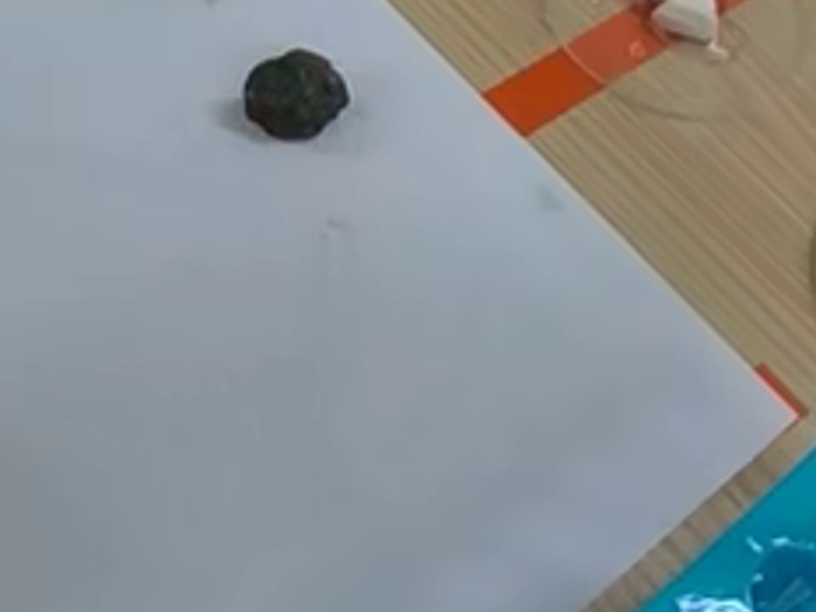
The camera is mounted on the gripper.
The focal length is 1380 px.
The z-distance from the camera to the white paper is thirty-four centimetres.
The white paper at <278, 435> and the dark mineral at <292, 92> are ten centimetres apart.
